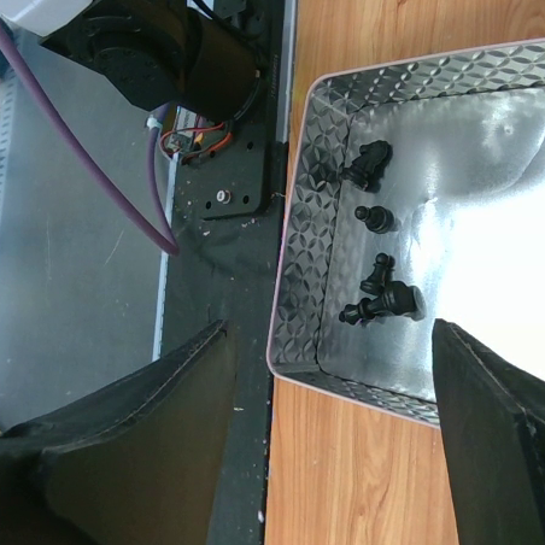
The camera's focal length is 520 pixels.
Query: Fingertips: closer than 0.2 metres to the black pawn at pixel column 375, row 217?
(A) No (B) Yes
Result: B
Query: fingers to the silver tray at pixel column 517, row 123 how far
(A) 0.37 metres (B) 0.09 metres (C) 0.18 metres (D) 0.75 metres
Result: C
